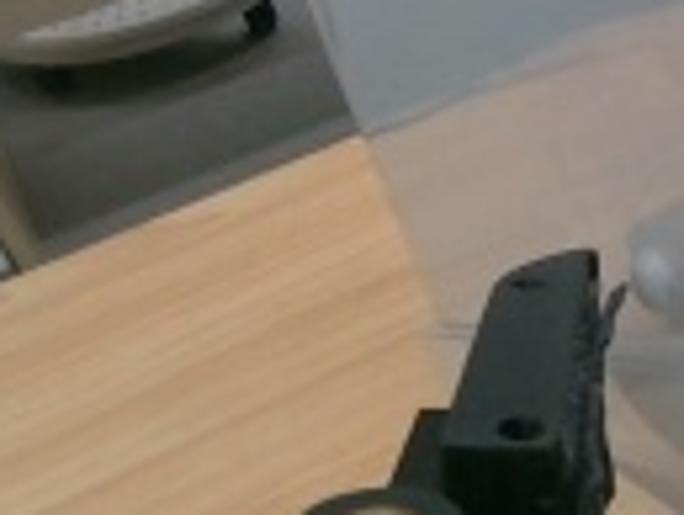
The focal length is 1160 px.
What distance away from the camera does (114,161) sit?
1.80 m

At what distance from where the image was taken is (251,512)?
0.36 m

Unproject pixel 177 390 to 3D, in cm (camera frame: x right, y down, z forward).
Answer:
(-5.2, 4.5, 41.4)

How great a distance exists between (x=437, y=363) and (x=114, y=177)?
1.43 metres

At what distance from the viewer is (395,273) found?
43.2 cm

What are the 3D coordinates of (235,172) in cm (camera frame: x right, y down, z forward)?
(-13.6, -11.7, 169.0)

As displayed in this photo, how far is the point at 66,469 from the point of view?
39.9cm

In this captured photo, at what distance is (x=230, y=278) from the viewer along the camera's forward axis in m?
0.46

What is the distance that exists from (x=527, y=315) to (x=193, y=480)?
11.61 inches

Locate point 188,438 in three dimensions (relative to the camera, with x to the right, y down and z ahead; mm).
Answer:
(-47, 58, 394)

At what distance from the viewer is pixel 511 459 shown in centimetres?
7.6

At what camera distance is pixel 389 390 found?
15.10 inches

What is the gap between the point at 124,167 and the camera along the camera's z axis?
1.77m

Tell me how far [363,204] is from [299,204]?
28 millimetres

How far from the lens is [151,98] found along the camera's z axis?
6.336 ft
